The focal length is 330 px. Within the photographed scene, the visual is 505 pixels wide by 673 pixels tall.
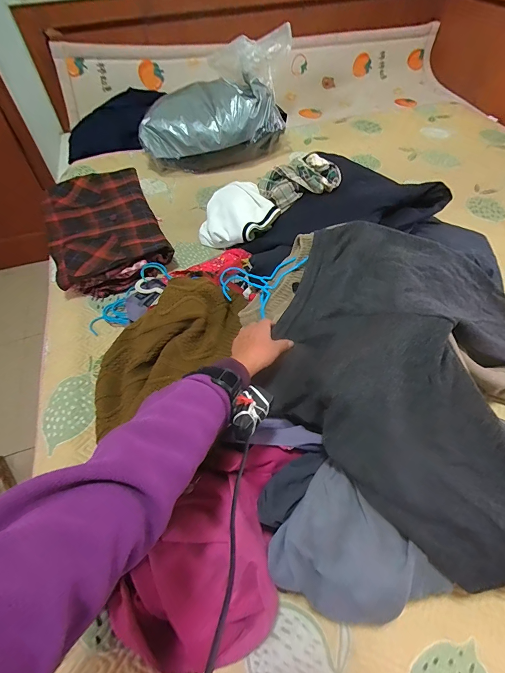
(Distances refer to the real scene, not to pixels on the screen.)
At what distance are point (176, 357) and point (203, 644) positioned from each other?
0.42m

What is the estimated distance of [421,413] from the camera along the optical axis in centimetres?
45.7

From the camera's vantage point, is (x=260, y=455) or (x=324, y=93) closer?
(x=260, y=455)

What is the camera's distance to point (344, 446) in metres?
0.45

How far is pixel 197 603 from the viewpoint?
0.46 metres

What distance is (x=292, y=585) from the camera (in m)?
0.44

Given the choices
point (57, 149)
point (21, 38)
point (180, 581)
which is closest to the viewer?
point (180, 581)

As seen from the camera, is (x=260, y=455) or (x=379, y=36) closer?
(x=260, y=455)

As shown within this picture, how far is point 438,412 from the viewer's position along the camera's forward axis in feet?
1.50

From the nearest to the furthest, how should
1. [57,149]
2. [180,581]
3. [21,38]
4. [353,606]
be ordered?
[353,606], [180,581], [21,38], [57,149]

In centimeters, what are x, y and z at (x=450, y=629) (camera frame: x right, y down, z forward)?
(29.0, 43.0, 48.7)

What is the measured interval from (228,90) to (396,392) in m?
1.26

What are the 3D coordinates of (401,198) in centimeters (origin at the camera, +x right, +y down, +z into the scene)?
(34.7, -32.3, 77.5)

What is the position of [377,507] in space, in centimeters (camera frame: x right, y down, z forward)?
(16.5, 22.5, 43.8)

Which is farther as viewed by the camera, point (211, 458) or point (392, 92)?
point (392, 92)

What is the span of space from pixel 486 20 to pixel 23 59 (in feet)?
6.62

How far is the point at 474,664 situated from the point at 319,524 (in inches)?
11.93

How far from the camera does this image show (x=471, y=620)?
1.622 feet

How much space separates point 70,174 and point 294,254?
112.4 centimetres

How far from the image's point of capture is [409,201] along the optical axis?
2.564ft

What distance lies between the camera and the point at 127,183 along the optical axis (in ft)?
3.70

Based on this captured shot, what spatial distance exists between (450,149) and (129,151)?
133.1 centimetres

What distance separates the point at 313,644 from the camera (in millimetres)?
476
